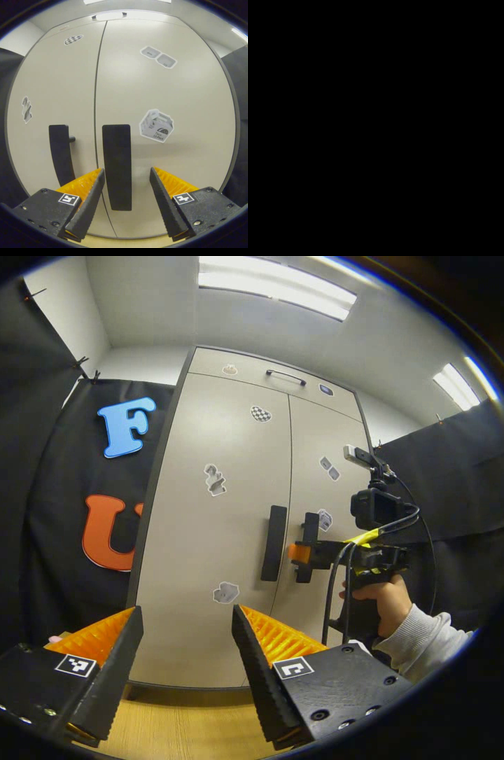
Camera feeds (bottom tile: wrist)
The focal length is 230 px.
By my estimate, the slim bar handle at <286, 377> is 50.0 cm from the camera.
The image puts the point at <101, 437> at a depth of 69.1 cm.
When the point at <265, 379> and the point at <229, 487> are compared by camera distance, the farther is the point at <265, 379>.
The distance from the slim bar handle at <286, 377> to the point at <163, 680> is 83.4 cm.
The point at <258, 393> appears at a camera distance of 45.0 cm.
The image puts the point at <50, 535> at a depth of 52.8 cm.
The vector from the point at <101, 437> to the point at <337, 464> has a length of 82.5 cm.
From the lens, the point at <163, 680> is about 28.1 cm away.
